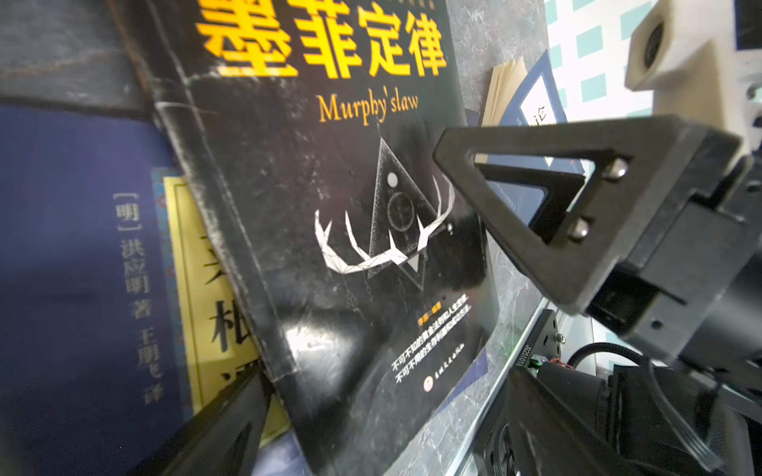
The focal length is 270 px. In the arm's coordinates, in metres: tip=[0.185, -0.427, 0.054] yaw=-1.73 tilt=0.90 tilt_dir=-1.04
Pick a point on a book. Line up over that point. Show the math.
Book: pixel (305, 96)
Spot straight below the gripper: (358, 370)
Offset right in the image: about -0.023 m
Offset up in the image: about 0.095 m
Image right, in the arm's axes = (cos(yaw), sin(yaw)) = (cos(-1.73), sin(-1.73)) = (-0.159, -0.987)
Image up, in the arm's axes = (-sin(yaw), cos(yaw)) = (0.987, -0.159)
Move = offset right * image right + offset up * image up = -0.023 * (-0.159, -0.987) + 0.095 * (0.987, -0.159) = (0.097, 0.008) m
New position = tip + move = (0.185, -0.427) + (0.097, 0.008) = (0.282, -0.419) m
Distance to move = sqrt(0.097^2 + 0.008^2) = 0.097 m
Lined up before the move (within 0.02 m)? 0.097 >= 0.02, so no
